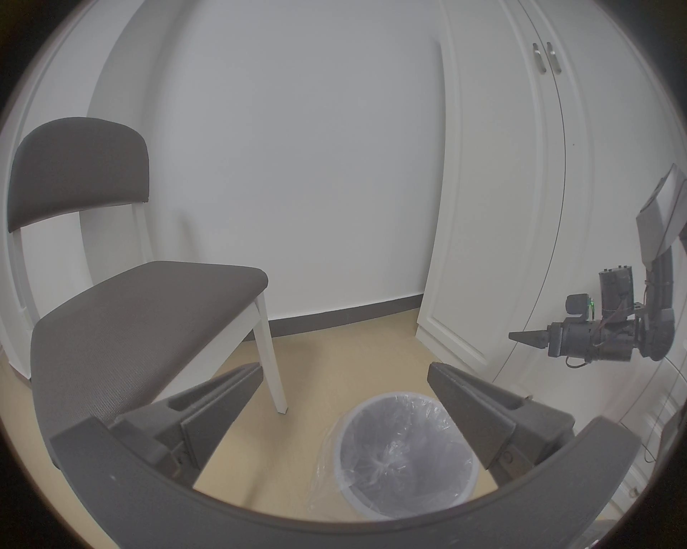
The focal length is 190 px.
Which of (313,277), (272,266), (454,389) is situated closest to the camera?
(454,389)

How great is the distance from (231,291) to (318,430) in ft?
1.492

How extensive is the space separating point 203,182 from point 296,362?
2.346 ft

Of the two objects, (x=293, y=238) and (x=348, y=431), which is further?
(x=293, y=238)

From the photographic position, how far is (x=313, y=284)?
2.509 feet

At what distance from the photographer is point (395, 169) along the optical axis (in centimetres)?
70.7

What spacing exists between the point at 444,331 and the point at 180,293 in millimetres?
769

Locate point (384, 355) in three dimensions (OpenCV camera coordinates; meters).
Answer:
(0.168, 0.328, 0.712)

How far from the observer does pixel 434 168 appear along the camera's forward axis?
30.27 inches

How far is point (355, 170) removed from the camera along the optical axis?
25.65 inches

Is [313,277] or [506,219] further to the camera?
[313,277]

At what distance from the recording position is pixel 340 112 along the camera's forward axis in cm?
54.6

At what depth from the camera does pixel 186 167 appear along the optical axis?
43.5cm

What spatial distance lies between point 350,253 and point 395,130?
0.566 m

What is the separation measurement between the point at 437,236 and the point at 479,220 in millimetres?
178

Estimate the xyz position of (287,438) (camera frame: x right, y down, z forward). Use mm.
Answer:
(-152, 439, 382)

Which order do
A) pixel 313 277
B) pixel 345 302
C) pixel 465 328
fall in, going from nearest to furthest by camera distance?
1. pixel 465 328
2. pixel 313 277
3. pixel 345 302

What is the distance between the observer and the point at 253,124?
468 mm

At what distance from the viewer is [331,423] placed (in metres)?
0.437

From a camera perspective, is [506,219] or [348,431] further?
[506,219]

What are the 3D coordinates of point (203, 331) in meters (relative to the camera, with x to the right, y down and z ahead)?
(-0.147, 0.059, 0.161)

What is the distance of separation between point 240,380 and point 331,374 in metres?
0.621

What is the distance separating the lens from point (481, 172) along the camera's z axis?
1.407ft
